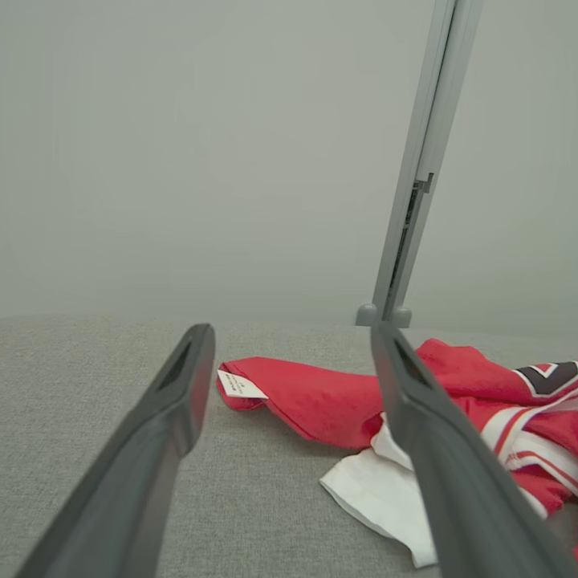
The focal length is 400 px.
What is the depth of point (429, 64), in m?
0.622
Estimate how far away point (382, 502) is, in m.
0.227
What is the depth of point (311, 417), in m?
0.252
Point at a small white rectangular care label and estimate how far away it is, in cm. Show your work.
Pixel: (239, 388)
Opposite edges: (220, 381), (267, 395)
Size in pixels = sqrt((267 - 220)**2 + (395 - 381)**2) = 49 px
Physical size ~ 3.3 cm
Distance from the camera = focal length * physical size / size in pixels = 400 * 3.3 / 49 = 26.9 cm
